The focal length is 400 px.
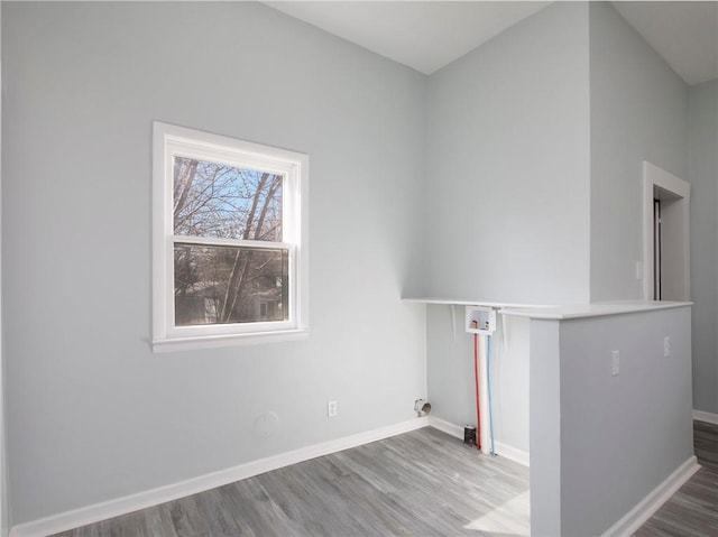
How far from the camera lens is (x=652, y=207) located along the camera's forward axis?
9.48 ft

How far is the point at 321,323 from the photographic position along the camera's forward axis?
2.79 m

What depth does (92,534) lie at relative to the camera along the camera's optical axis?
190 cm

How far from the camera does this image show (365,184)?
303 centimetres

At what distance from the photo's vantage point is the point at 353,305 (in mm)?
2965

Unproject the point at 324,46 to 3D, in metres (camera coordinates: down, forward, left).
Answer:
(-1.57, 2.83, 0.24)

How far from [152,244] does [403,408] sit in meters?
2.21

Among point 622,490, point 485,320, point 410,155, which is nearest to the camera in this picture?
point 622,490

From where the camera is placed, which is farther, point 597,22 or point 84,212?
point 597,22

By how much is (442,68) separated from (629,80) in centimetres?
135

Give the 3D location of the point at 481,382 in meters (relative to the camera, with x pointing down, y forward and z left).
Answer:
(0.81, 2.85, -0.87)

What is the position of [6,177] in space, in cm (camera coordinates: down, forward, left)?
(-41, 180, 158)

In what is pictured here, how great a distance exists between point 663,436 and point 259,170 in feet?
9.44

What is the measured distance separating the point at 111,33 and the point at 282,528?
8.64ft

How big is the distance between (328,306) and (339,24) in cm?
196

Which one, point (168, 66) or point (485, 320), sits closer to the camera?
point (168, 66)

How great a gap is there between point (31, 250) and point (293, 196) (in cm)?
144

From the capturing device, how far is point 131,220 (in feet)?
6.91

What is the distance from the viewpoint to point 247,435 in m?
2.45

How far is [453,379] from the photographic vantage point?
10.4 ft

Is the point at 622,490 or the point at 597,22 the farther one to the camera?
the point at 597,22

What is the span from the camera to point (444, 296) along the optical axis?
3232 mm

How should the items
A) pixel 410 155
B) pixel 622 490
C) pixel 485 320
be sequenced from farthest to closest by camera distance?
pixel 410 155, pixel 485 320, pixel 622 490
